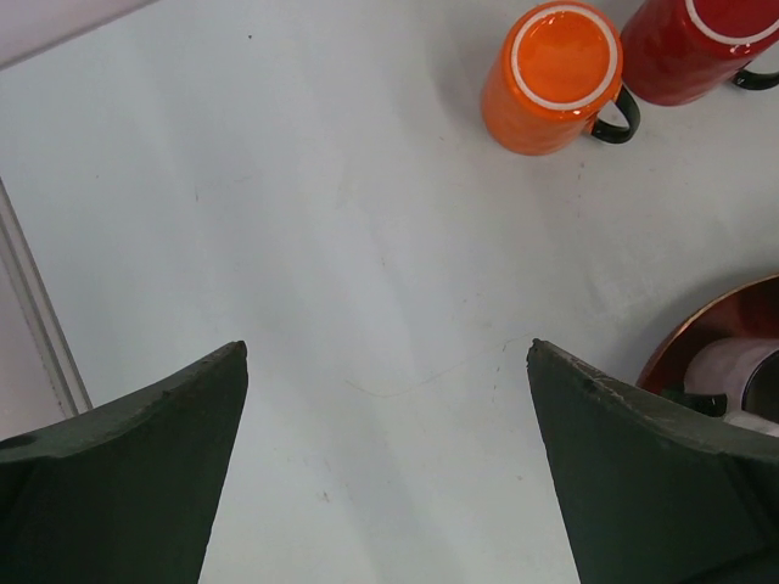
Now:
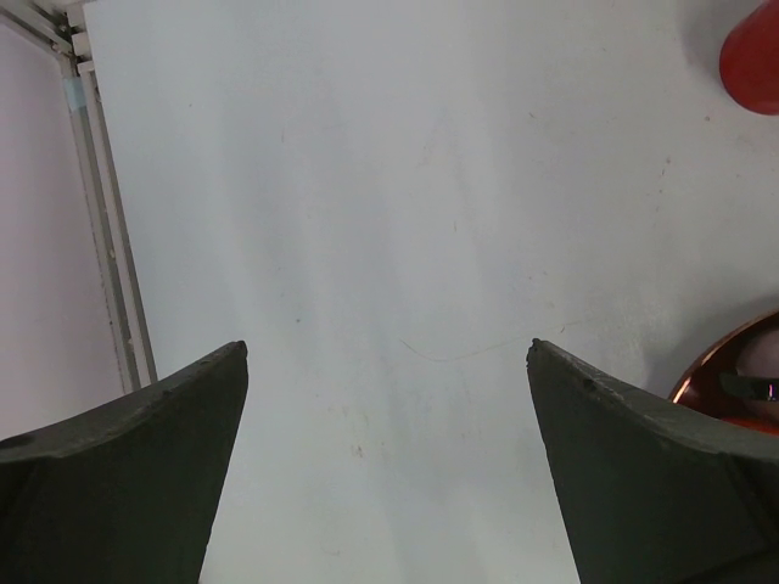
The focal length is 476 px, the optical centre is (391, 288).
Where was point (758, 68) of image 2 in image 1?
[651, 67]
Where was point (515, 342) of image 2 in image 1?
[461, 366]
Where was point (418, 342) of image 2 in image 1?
[364, 381]
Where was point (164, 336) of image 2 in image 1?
hidden
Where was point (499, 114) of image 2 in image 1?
[409, 142]
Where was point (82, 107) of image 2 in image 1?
out of view
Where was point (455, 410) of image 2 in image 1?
[412, 442]
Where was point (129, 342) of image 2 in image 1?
hidden
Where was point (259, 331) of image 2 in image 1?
hidden
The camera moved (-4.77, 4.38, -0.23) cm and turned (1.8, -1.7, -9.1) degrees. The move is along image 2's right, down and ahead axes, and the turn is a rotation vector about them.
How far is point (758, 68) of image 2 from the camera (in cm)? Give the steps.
Match in image 1: (651, 67)
Lens distortion: small
Without the rotation = (651, 67) rotated by (-1.8, 1.7, 9.1) degrees = (697, 126)
Disparity in x = 697 - 758 = -61 px
Pixels from centre = 697 - 391 = 306 px
Depth = (focal length * move right - pixels from centre * move ahead) / disparity = (476 * (-4.77) - 306 * (-0.23)) / (-61) = (-2270.52 - (-70.38)) / (-61) = -2200.14 / (-61) = 36.1 cm
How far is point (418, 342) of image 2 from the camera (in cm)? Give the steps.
Match in image 1: (364, 381)
Lens distortion: small
Without the rotation = (364, 381) rotated by (-1.8, 1.7, 9.1) degrees = (362, 392)
Disparity in x = 362 - 418 = -56 px
Pixels from centre = 362 - 391 = -29 px
Depth = (focal length * move right - pixels from centre * move ahead) / disparity = (476 * (-4.77) - (-29) * (-0.23)) / (-56) = (-2270.52 - 6.67) / (-56) = -2277.19 / (-56) = 40.7 cm
